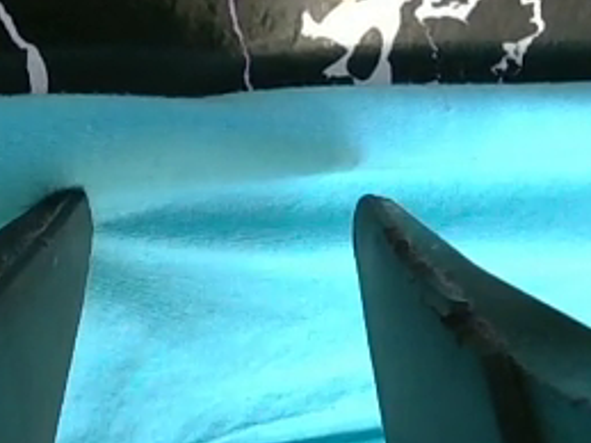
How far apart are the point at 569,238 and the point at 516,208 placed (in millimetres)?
17

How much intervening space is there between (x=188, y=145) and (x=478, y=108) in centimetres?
5.5

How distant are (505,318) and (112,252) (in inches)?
3.18

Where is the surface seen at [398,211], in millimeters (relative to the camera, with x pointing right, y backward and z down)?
(16, -139, -2)

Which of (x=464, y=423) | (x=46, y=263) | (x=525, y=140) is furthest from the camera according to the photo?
(x=525, y=140)

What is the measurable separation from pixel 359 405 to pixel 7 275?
0.113m

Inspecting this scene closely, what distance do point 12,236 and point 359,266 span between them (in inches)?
2.60

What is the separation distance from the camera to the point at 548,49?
0.574 ft

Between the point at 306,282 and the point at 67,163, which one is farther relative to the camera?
the point at 306,282

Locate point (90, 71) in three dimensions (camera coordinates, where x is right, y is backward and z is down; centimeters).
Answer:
(-3.3, -13.8, -2.4)

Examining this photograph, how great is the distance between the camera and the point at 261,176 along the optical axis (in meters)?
0.157

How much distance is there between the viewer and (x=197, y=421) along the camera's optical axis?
0.190 m

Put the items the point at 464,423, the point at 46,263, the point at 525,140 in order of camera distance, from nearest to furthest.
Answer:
1. the point at 464,423
2. the point at 46,263
3. the point at 525,140

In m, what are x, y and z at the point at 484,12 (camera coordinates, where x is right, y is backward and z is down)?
(0.035, -0.164, -0.039)

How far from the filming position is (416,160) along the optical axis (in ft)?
0.546

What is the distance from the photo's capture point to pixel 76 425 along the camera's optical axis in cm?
17.8

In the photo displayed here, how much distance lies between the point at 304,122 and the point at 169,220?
0.029 metres

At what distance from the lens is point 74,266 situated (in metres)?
0.147

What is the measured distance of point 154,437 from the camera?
7.40 inches

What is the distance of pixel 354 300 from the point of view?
185mm

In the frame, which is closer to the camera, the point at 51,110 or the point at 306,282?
the point at 51,110

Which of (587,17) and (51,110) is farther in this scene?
(587,17)

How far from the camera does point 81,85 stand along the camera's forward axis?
0.139 metres
